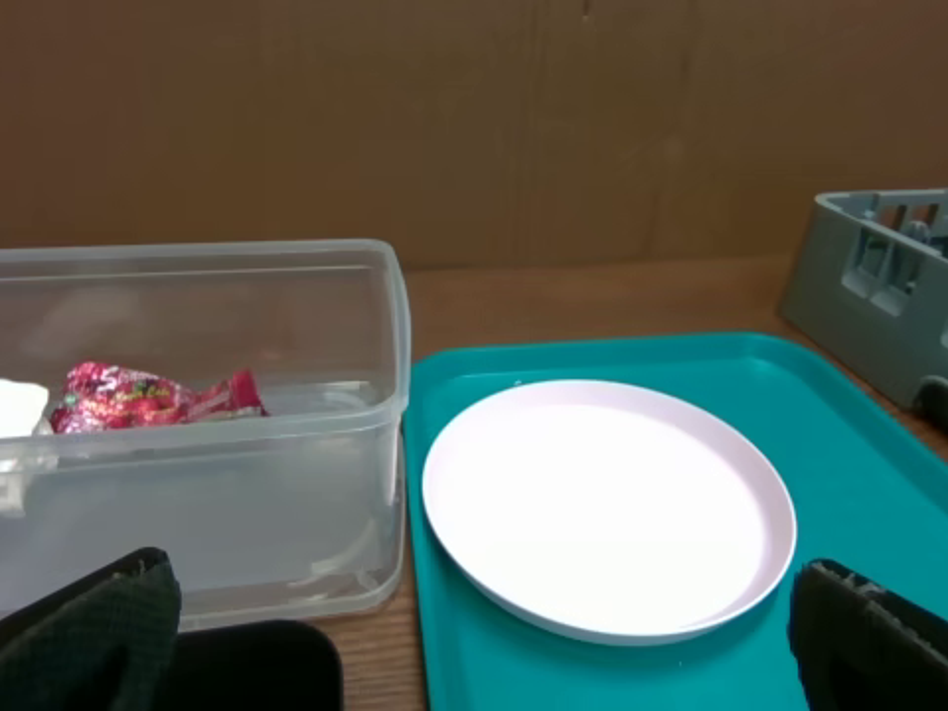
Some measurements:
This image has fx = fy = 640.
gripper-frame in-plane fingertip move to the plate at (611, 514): Right 6cm, then down 15cm.
